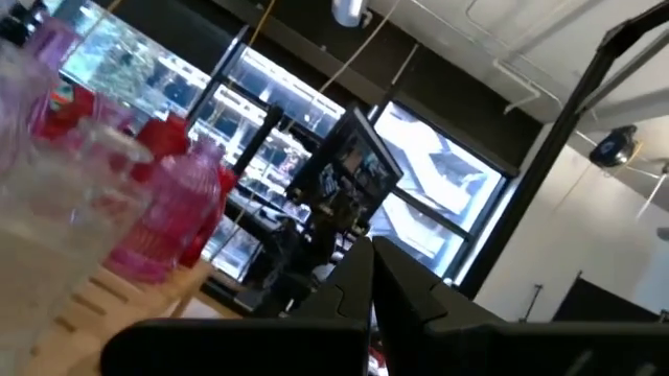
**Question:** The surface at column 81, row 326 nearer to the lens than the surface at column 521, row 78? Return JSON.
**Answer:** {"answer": true}

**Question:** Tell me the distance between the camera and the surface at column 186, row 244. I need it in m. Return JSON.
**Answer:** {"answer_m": 0.31}

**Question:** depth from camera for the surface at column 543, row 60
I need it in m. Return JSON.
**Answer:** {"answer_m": 2.95}

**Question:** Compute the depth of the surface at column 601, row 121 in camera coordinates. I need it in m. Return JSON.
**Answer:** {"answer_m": 3.23}

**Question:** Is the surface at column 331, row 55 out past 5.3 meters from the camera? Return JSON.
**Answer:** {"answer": false}

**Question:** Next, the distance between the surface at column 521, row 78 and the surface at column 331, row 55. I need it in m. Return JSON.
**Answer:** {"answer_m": 1.90}

